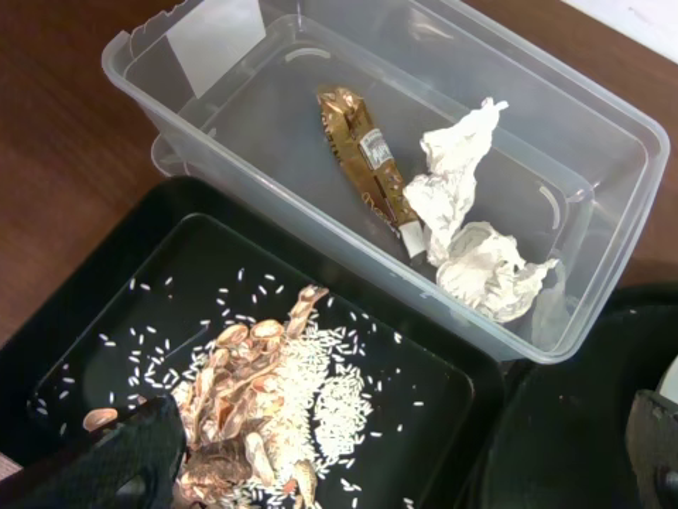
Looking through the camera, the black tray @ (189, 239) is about 333 millimeters away.
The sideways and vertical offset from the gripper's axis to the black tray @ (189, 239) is 159 millimeters left and 64 millimeters down.
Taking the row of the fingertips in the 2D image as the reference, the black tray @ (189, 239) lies above it.
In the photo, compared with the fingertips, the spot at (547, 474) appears lower.
